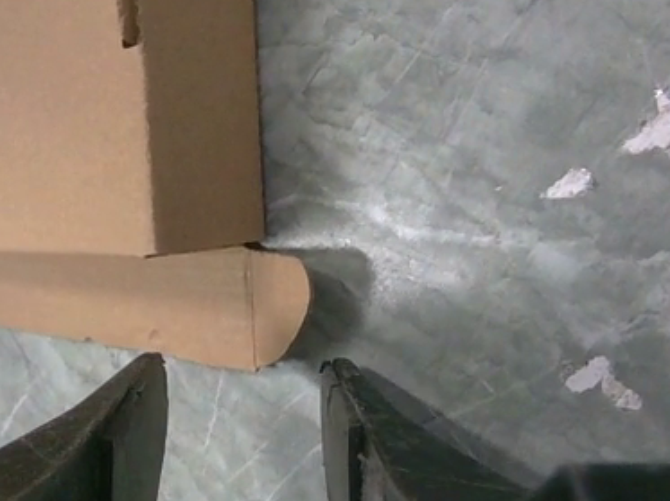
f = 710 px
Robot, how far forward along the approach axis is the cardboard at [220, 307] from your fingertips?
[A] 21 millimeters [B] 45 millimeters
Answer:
[A] 21 millimeters
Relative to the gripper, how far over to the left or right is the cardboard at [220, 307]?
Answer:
9 millimeters left
